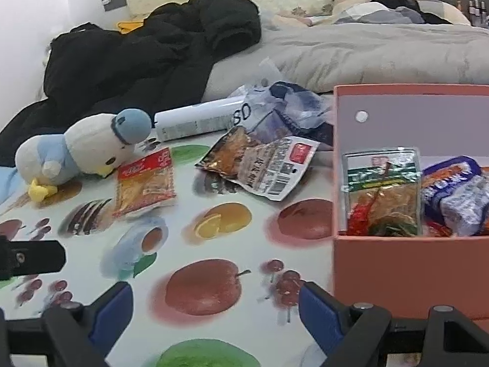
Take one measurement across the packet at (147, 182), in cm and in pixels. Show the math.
Real span ≈ 10.0 cm
Edges: (116, 196), (173, 172)
Span in pixels = sqrt((173 - 116)^2 + (196 - 172)^2) = 62 px
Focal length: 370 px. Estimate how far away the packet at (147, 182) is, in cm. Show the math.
Distance from the camera = focal length * real span / span in pixels = 370 * 10.0 / 62 = 59.7 cm
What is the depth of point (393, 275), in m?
0.224
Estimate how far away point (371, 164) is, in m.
0.432
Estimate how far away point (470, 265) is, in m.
0.199
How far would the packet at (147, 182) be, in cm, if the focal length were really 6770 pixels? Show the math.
Distance from the camera = focal length * real span / span in pixels = 6770 * 10.0 / 62 = 1091.9 cm
